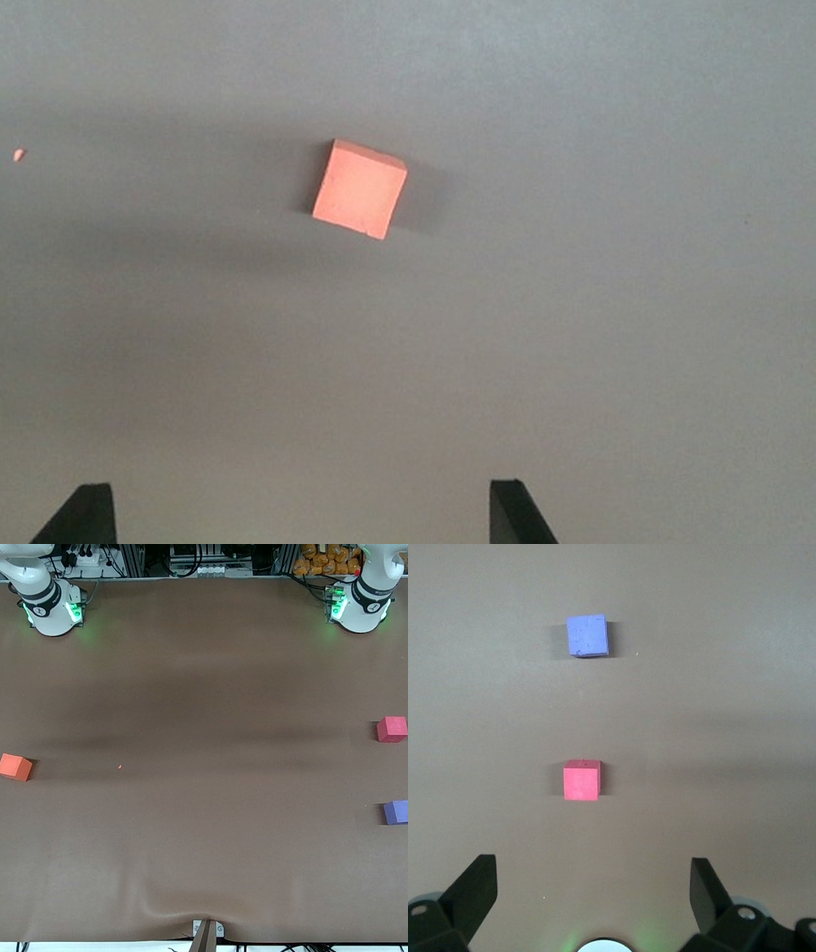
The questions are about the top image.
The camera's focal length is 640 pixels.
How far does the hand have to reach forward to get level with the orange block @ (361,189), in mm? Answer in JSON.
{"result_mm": 363}
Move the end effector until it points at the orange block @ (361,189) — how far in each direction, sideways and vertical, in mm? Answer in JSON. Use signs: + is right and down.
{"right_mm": 27, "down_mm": -76}
